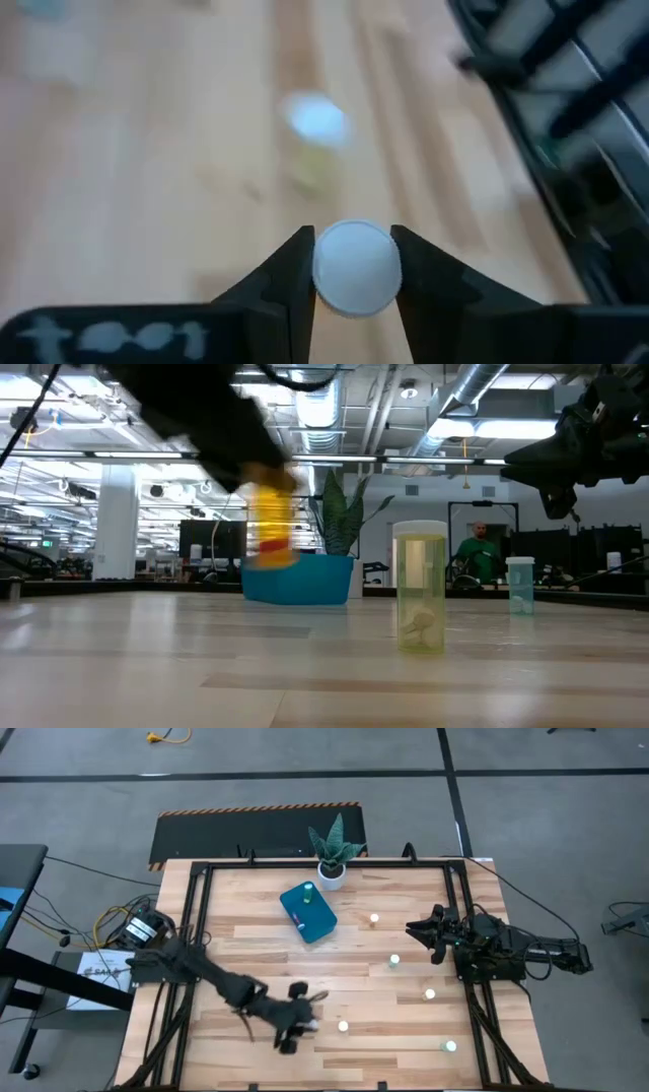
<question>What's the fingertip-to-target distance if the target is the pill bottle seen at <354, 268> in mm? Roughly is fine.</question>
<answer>Something like 22 mm.</answer>
